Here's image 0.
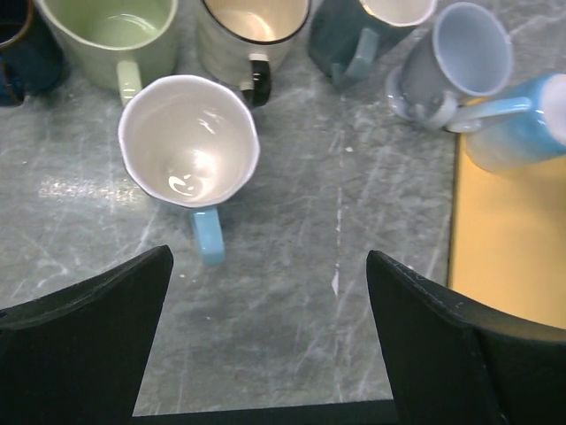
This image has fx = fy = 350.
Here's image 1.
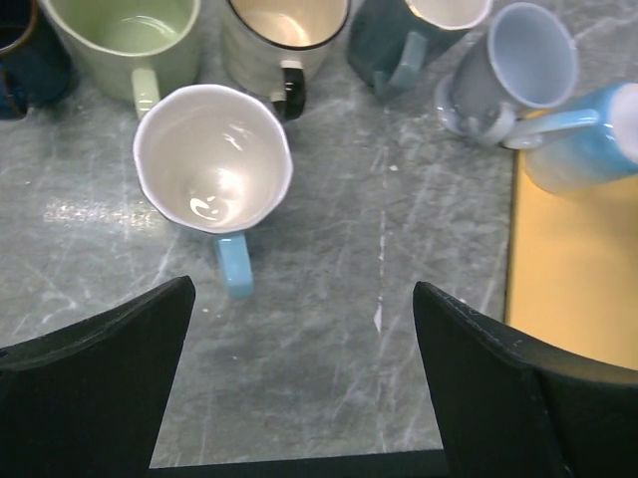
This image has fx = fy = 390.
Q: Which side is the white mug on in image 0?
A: left
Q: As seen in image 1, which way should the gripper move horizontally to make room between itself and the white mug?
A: right
